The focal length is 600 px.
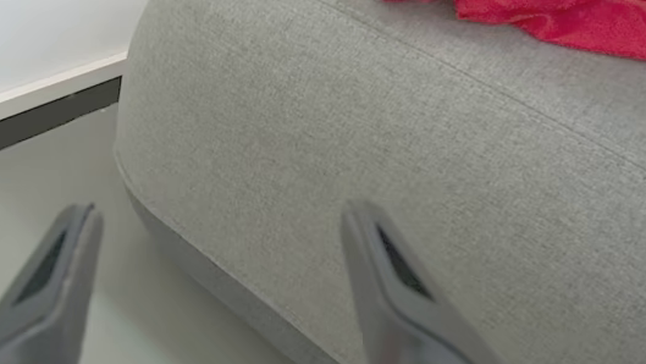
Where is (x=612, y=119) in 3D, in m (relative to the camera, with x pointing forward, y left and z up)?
(0.337, -0.148, 0.033)

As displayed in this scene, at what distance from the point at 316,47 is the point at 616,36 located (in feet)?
0.538

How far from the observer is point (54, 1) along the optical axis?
0.588 meters

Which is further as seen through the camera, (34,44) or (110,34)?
(110,34)

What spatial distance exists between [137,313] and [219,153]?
21.0cm

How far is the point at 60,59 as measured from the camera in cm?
64.2

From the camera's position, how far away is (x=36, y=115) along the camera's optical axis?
25.44 inches

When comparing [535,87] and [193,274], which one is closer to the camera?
[535,87]

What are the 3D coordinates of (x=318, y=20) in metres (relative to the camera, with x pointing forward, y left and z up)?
(0.370, 0.003, 0.100)

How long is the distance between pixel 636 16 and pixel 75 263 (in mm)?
363

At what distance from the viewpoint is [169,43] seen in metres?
0.414

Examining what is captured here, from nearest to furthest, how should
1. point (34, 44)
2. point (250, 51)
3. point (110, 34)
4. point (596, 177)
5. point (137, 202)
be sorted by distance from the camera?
point (596, 177) < point (250, 51) < point (137, 202) < point (34, 44) < point (110, 34)

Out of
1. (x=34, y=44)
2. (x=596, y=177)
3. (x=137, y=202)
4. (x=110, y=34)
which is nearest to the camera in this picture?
(x=596, y=177)

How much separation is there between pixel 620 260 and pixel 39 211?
507 millimetres

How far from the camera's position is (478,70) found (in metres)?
0.351

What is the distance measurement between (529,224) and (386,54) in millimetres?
122

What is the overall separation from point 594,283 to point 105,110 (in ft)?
1.971

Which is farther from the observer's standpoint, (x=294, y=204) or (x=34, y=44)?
(x=34, y=44)

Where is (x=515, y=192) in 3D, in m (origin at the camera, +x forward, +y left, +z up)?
(0.336, -0.100, -0.005)

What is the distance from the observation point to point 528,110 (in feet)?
1.118

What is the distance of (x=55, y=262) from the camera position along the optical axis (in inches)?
3.34

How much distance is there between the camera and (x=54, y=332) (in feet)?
0.249

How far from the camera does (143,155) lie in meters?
0.459
